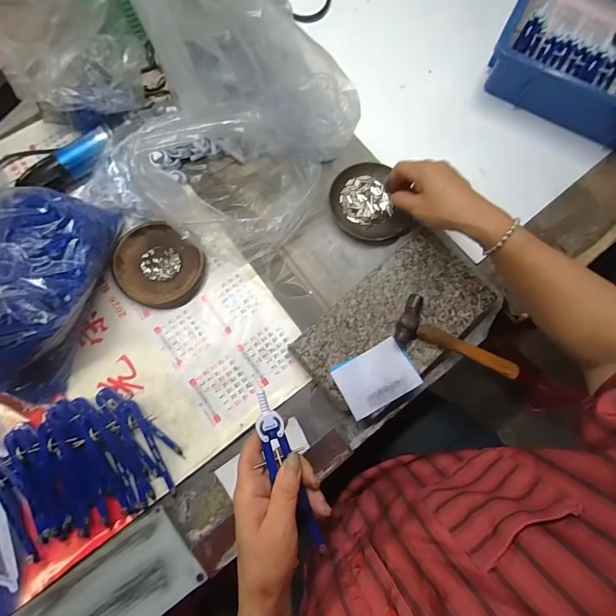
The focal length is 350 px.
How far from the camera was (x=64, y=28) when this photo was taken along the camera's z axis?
37.9 centimetres

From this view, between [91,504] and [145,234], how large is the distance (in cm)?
32.6

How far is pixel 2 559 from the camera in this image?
0.39 metres

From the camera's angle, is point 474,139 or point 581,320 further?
point 474,139

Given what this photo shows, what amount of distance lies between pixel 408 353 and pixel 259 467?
22.0cm

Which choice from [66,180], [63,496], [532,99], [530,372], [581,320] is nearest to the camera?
[581,320]

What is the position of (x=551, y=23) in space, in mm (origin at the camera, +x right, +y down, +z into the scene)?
(408, -477, 594)

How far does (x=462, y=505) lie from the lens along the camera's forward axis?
0.29 m

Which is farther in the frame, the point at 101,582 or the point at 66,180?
the point at 66,180

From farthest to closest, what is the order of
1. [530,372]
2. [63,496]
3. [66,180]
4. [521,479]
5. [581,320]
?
[530,372] → [66,180] → [63,496] → [581,320] → [521,479]

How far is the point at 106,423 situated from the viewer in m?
0.40

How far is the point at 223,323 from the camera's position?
0.46 meters

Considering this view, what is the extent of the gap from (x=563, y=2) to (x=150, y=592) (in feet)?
3.47

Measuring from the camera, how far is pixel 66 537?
1.284 ft

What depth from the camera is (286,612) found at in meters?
0.32

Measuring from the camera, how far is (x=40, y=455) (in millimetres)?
394

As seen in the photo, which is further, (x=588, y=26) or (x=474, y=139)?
(x=588, y=26)

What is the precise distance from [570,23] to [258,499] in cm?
86.1

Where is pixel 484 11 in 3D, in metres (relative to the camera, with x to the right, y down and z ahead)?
(0.296, -0.497, 0.593)

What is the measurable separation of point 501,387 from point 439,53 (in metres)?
0.90

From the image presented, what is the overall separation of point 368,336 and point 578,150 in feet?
1.47

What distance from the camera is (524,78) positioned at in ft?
1.69

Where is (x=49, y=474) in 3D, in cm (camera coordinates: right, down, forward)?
(-28.5, 18.4, 39.0)
